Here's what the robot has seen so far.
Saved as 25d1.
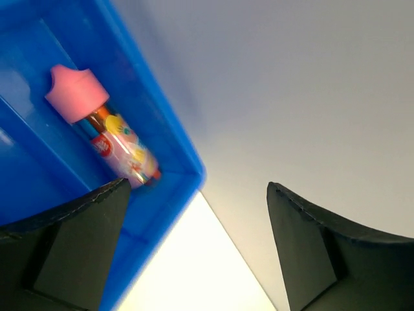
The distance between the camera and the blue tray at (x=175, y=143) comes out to nine inches.
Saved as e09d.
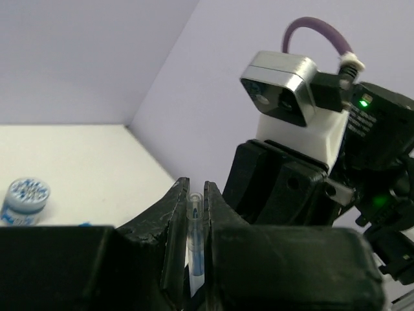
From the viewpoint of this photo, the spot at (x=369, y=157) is seven inches away.
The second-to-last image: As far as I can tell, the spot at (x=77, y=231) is four inches from the camera.
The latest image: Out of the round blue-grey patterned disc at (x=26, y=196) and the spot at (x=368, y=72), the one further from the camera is the spot at (x=368, y=72).
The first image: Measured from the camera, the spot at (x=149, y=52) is nine inches away.
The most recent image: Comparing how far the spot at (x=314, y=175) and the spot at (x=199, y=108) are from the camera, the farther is the spot at (x=199, y=108).
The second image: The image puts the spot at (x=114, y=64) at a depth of twenty-nine inches.
